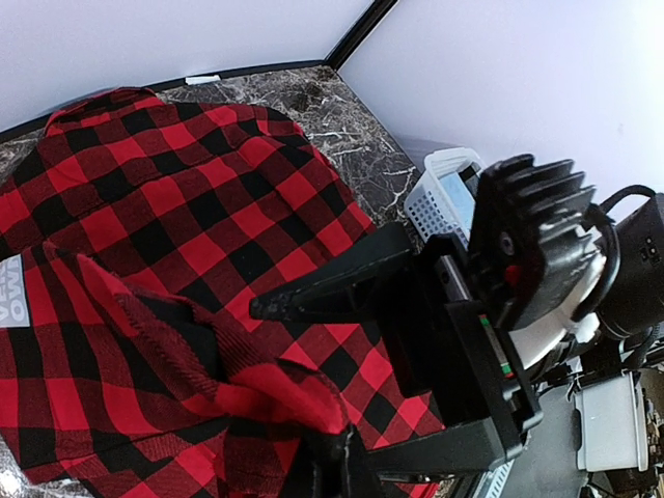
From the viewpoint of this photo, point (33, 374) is 22.2 centimeters away.
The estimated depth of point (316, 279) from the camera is 15.9 centimeters.
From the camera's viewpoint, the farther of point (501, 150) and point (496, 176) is point (501, 150).
